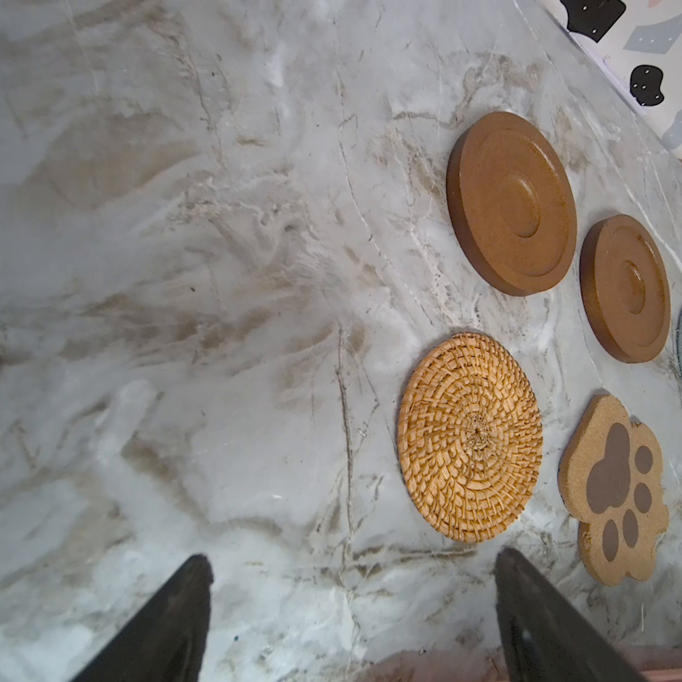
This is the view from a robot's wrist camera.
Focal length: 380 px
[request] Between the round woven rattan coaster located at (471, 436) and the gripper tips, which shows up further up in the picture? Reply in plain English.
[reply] The round woven rattan coaster located at (471, 436) is further up in the picture.
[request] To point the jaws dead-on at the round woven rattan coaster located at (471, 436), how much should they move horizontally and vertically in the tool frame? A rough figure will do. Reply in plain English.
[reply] Shift 66 millimeters to the right and 45 millimeters down.
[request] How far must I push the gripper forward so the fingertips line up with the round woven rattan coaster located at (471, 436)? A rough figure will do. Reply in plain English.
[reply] 106 millimeters or so.
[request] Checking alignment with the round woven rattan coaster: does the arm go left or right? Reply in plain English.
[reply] Right, I think.
